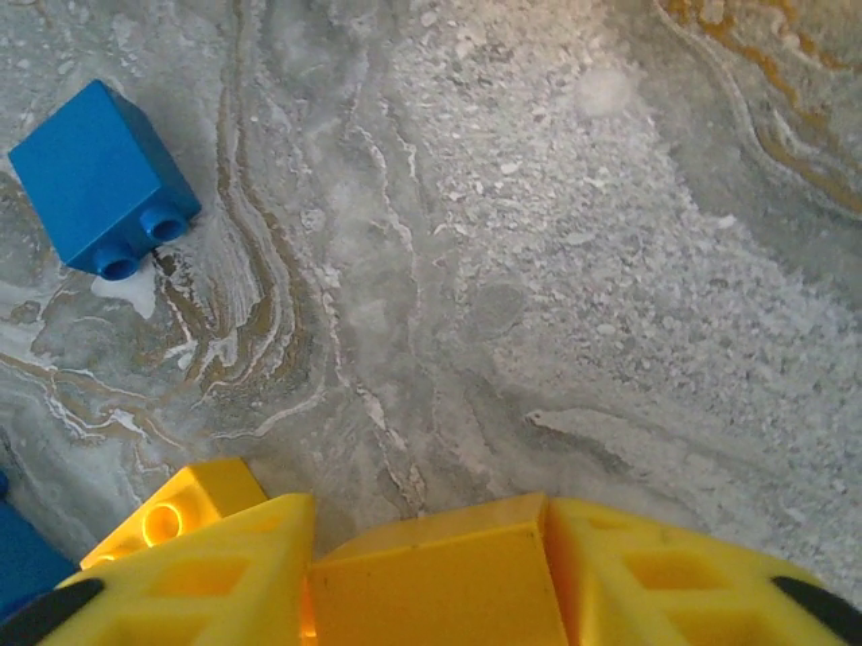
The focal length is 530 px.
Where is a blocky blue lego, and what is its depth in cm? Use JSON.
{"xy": [105, 187], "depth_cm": 12.5}
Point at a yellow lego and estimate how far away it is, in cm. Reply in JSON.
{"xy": [208, 491], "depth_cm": 10.5}
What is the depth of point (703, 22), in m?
0.12
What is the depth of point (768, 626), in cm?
5.6
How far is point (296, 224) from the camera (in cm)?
13.0
